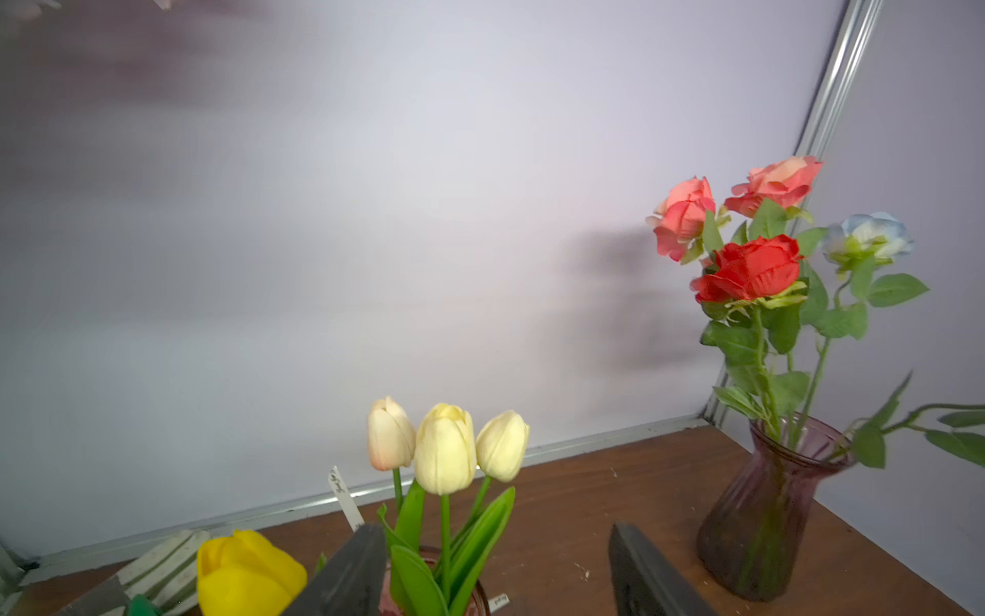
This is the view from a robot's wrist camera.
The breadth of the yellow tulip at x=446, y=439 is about 3.2 centimetres.
